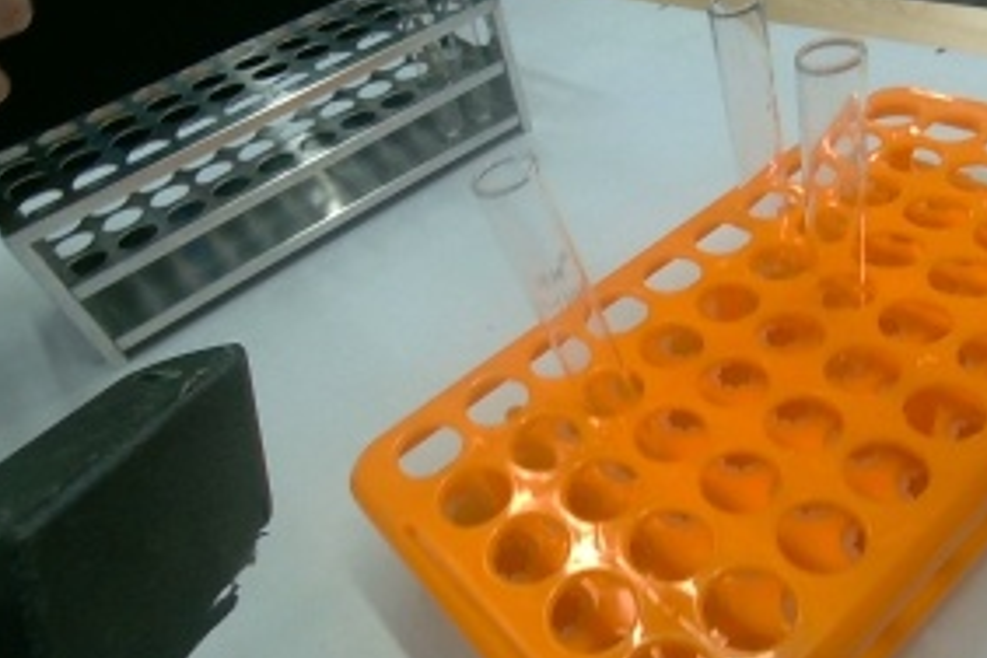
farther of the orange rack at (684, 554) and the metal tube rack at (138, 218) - the metal tube rack
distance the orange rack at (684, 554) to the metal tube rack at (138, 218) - 30.6 cm
